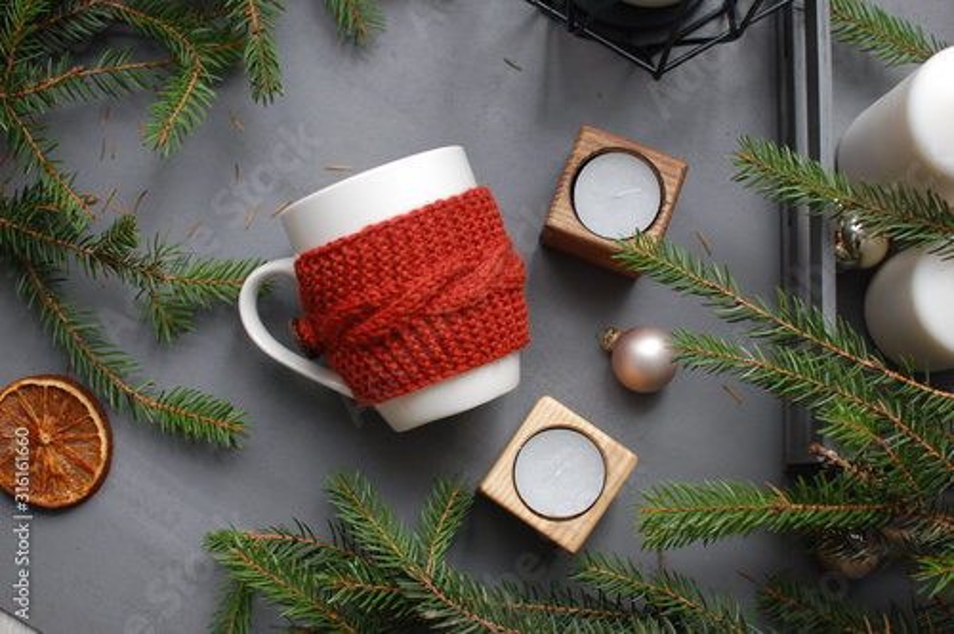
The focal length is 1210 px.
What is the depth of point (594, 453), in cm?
53.4
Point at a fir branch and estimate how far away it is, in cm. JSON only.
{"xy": [758, 510], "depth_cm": 45.7}
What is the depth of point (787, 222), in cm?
56.8
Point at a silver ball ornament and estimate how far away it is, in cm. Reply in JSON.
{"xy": [642, 358], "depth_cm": 54.0}
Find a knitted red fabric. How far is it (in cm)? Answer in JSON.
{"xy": [414, 298], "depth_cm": 48.0}
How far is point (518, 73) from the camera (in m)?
0.569
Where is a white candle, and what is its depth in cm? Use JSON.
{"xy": [559, 472], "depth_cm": 53.3}
